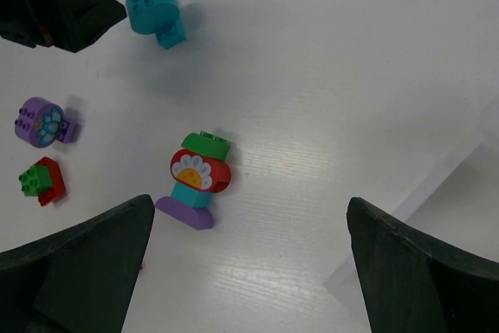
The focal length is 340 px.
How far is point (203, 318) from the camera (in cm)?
37.8
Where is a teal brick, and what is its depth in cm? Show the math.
Pixel: (155, 12)
Edges: (130, 25), (179, 8)
Size in pixels = sqrt((179 - 130)^2 + (25 - 8)^2) = 52 px
True size ≈ 6.0 cm
Distance = focal length * true size / size in pixels = 340 * 6.0 / 52 = 39.2 cm
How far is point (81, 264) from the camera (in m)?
0.092
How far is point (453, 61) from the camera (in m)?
0.317
